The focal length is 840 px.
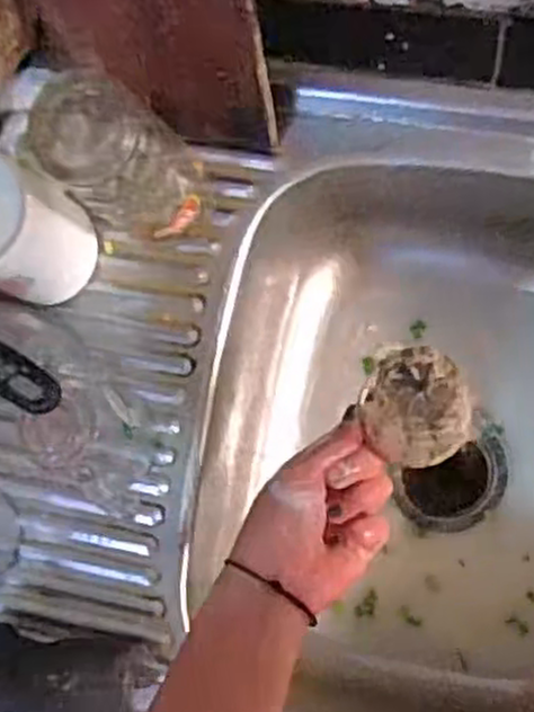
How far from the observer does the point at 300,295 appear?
2.374ft

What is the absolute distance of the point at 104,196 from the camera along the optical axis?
54.7cm

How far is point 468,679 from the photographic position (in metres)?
0.654

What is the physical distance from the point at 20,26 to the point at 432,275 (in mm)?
352

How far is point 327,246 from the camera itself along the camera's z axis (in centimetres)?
72.6

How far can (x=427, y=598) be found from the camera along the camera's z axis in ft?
2.225

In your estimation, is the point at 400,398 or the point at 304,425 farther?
the point at 304,425

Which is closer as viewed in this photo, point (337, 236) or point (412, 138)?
point (412, 138)

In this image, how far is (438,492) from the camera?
2.285 feet

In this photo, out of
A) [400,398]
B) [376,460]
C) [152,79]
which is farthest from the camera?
[152,79]

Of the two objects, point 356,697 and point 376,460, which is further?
point 356,697

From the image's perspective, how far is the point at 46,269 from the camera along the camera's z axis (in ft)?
2.006

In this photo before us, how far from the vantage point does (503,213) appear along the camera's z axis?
68.6 cm

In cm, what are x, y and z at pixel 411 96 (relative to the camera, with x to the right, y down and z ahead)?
(10.1, -17.6, 60.6)

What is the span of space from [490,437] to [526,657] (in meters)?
0.185

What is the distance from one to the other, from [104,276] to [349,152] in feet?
0.667

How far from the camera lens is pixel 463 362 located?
72.3 cm

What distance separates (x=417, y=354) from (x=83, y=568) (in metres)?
0.323

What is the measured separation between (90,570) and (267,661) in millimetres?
233

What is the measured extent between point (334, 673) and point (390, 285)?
1.096ft

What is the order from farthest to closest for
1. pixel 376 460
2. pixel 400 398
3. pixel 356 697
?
1. pixel 356 697
2. pixel 376 460
3. pixel 400 398

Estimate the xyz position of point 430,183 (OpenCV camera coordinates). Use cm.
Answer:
(13.4, -13.8, 70.2)

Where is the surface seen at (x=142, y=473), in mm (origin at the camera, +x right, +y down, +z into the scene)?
(-90, 86, 612)
